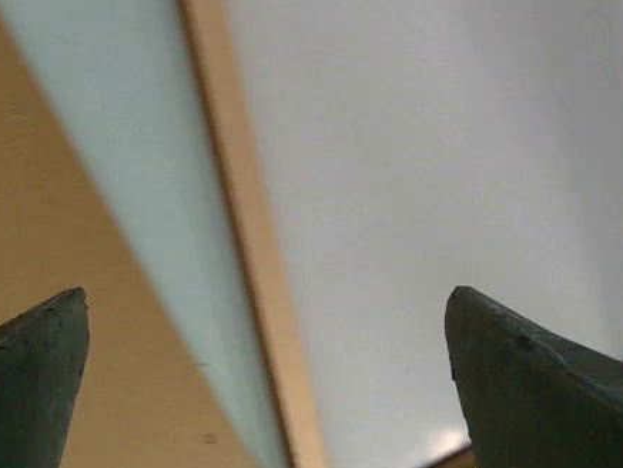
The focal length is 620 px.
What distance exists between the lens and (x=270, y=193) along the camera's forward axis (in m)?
0.298

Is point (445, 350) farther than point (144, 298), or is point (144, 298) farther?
point (445, 350)

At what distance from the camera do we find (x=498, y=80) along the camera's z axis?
0.355 metres

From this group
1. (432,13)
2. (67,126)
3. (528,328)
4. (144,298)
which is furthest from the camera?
(432,13)

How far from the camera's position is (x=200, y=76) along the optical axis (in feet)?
0.897

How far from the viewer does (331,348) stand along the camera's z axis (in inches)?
12.77

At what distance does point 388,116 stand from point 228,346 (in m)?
0.144

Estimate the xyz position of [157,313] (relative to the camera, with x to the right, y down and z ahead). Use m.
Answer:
(-0.071, 0.036, 0.279)

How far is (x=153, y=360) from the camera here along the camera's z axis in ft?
0.921

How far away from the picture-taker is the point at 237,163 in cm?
27.7

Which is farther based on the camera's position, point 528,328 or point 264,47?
point 264,47

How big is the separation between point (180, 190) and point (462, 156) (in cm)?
16.3

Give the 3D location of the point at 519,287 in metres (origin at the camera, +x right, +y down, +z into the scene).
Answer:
(0.125, 0.032, 0.380)

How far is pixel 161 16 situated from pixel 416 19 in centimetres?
13.6

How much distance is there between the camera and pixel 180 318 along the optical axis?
0.934 ft

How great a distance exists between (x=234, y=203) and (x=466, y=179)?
143 mm

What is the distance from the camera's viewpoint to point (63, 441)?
0.425ft

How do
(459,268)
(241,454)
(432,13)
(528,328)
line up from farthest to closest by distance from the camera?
(459,268), (432,13), (241,454), (528,328)

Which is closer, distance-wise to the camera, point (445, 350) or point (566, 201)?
point (445, 350)

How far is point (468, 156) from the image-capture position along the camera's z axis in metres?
0.352

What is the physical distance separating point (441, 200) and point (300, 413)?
138 millimetres

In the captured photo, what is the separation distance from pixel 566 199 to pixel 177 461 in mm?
276

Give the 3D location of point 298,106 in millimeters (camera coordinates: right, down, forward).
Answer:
(-7, -62, 300)
